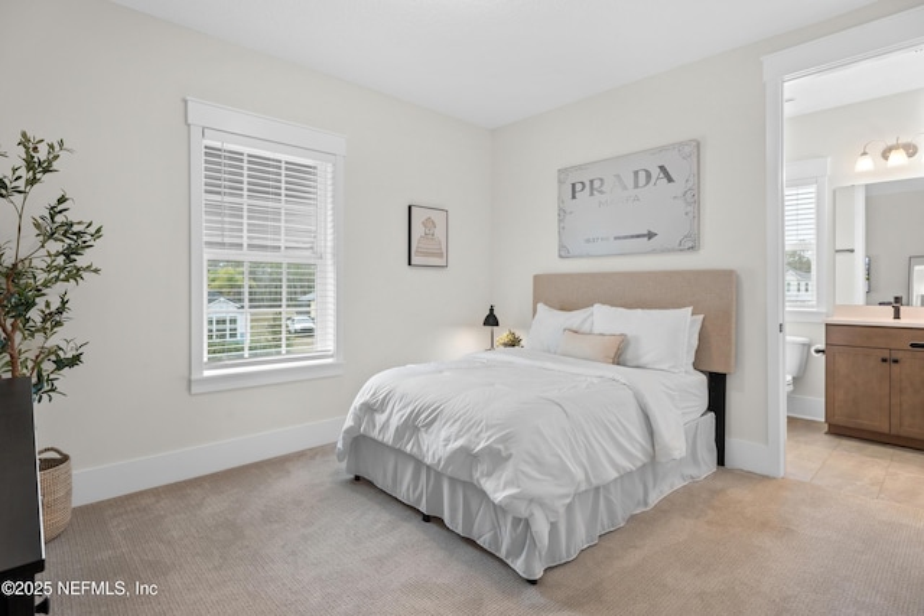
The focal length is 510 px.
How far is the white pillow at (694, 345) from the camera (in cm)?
333.6
